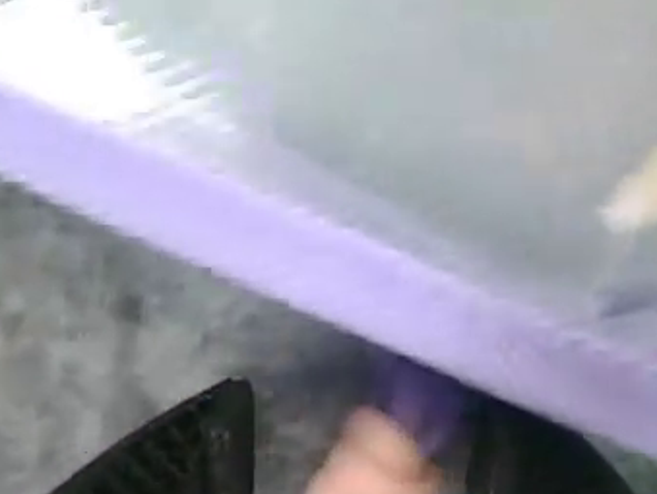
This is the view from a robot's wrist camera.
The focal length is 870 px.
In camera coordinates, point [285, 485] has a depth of 0.125 m.
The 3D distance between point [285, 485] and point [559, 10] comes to 0.075 m.
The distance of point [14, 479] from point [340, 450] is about 0.047 m.
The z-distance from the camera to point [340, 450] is 0.114 m.
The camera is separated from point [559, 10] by 0.111 m.
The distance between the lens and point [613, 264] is 0.120 m.
